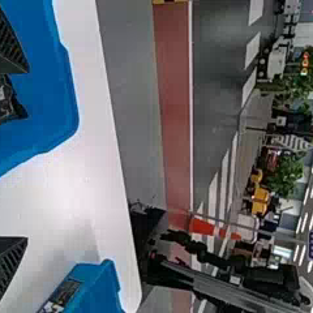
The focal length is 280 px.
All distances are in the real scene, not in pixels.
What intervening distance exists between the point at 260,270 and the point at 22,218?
1.801m

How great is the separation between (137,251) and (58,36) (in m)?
1.816

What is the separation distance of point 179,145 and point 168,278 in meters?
1.684

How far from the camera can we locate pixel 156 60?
8.319ft

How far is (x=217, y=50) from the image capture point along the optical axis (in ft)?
13.969

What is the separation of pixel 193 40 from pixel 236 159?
4.728 meters

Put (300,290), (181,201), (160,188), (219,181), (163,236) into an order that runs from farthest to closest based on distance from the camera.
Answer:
1. (219,181)
2. (181,201)
3. (160,188)
4. (163,236)
5. (300,290)

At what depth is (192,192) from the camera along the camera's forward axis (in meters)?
4.213

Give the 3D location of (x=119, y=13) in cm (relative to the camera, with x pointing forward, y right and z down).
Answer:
(185.3, -24.9, -95.3)

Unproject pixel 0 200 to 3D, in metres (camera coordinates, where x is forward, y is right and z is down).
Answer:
(0.395, -0.229, 0.064)

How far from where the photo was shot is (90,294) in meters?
0.633

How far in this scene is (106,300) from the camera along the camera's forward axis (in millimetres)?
640

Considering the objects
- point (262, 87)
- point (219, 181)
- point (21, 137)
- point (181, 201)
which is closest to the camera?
point (21, 137)

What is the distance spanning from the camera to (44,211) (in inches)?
19.01

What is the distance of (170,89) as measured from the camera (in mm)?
2886

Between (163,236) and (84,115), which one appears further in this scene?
(163,236)

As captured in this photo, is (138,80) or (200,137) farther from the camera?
(200,137)

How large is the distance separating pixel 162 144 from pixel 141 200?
633 millimetres

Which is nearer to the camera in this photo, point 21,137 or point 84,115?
point 21,137

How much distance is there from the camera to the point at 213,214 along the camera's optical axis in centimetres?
585.1

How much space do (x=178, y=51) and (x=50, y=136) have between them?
280.3 cm

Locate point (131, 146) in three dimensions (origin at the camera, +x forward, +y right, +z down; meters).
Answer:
(2.336, -0.215, -0.082)

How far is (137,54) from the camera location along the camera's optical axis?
2157 millimetres
